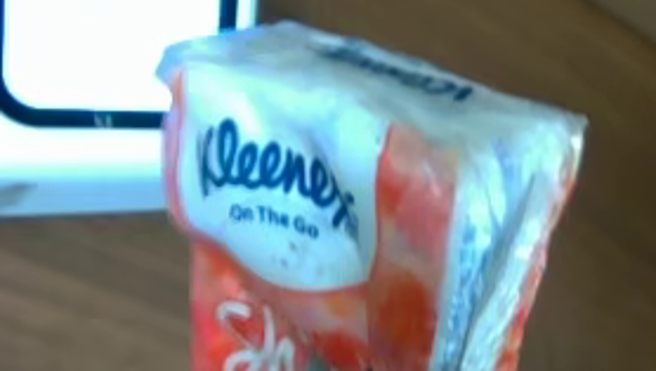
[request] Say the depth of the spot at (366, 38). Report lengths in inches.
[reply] 14.0 inches
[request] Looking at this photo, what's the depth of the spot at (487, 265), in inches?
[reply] 3.5 inches
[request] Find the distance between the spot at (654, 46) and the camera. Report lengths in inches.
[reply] 17.1 inches
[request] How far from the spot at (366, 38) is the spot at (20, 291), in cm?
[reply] 18.0 centimeters
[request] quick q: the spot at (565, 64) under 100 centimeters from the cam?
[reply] Yes
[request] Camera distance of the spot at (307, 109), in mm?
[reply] 97 millimeters
